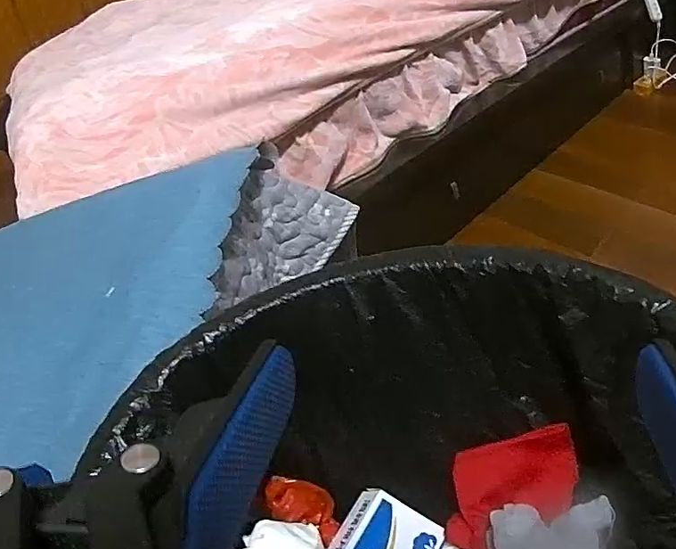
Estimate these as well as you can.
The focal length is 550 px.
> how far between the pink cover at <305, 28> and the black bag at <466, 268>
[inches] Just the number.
27.2
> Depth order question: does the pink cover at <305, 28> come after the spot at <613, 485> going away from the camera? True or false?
true
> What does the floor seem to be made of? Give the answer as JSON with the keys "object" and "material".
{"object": "floor", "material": "wood"}
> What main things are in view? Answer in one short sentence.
There is a bed, a cloth with a scalloped edge, a lined bin with some rubbish in it, a floor and parts of a gripper.
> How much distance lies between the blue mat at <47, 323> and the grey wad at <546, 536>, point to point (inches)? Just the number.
16.2
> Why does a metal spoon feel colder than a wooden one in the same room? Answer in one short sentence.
Metal conducts heat away from your hand faster than wood does.
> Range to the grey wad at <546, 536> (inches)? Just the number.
10.2
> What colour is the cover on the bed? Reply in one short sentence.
The bed cover is pale pink.
